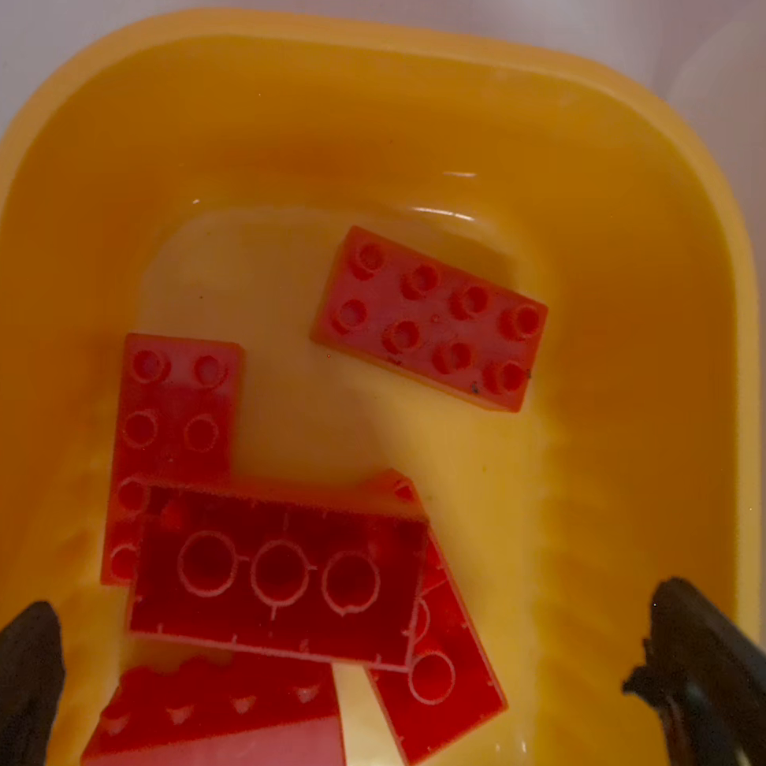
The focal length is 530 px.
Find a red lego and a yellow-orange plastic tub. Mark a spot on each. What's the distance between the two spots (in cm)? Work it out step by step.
Red lego: pixel (412, 314), depth ≈ 15.2 cm
Yellow-orange plastic tub: pixel (191, 163), depth ≈ 15.3 cm
Difference in the image plane ≈ 7.6 cm
Depth difference = 15.3 - 15.2 = 0.1 cm
Distance = √(difference in the image plane² + depth difference²) = √(7.6² + 0.1²) = 7.6 cm
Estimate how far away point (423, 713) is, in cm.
14.3
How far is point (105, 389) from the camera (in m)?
0.16
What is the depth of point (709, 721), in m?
0.07
